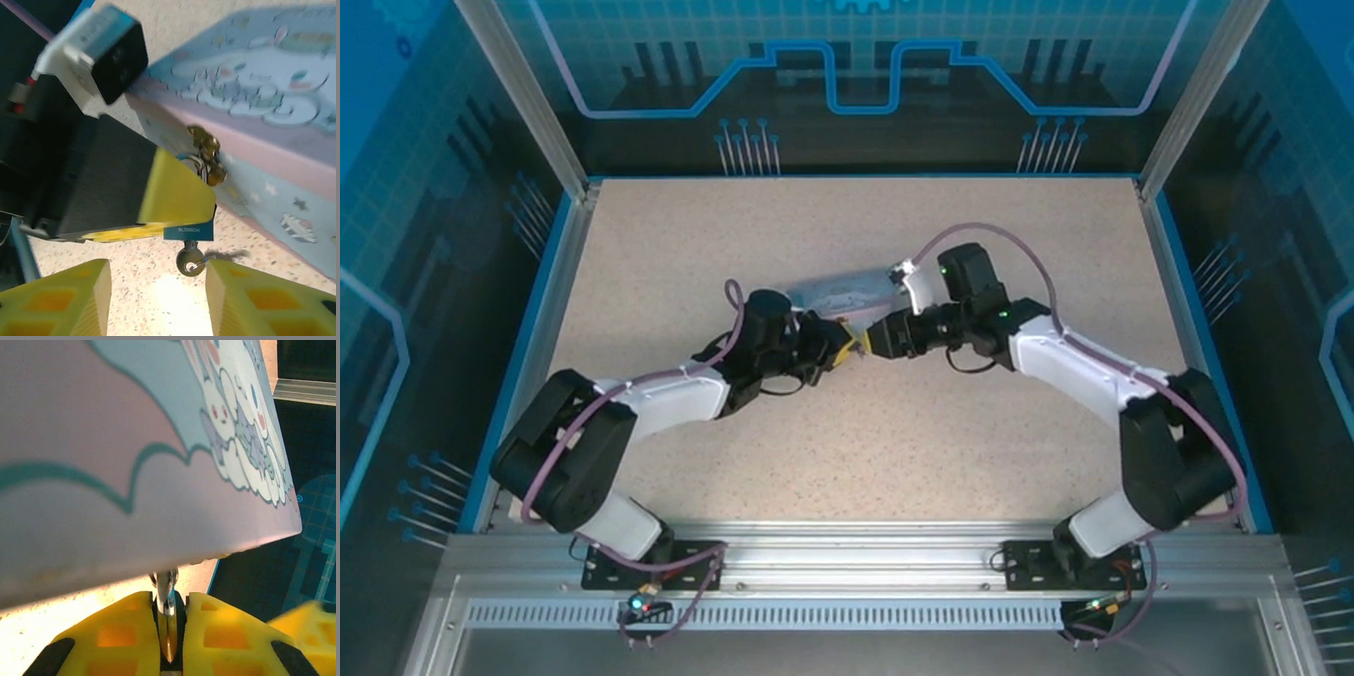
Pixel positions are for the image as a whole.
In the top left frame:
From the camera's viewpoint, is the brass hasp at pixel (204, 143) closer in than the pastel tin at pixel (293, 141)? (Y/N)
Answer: N
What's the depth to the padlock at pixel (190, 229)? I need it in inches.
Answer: It's roughly 5.2 inches from the lens.
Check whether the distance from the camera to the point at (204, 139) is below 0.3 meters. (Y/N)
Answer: Y
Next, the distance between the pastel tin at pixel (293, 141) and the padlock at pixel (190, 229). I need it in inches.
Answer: About 2.4 inches apart.
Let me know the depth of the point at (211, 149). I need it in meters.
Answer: 0.132 meters from the camera.
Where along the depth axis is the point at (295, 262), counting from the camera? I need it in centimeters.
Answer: Close to 20.5 centimeters.
